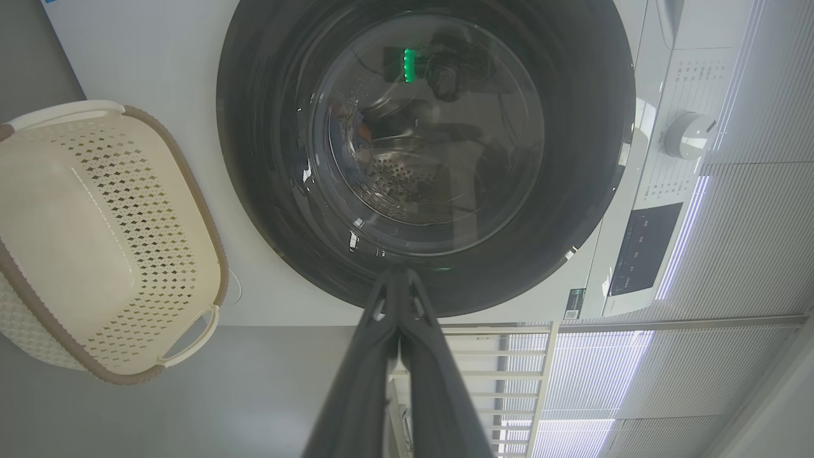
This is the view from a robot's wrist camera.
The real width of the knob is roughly 5.2 centimeters.
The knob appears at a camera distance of 36.3 centimeters.
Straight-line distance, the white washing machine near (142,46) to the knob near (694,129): 68.1 centimeters.
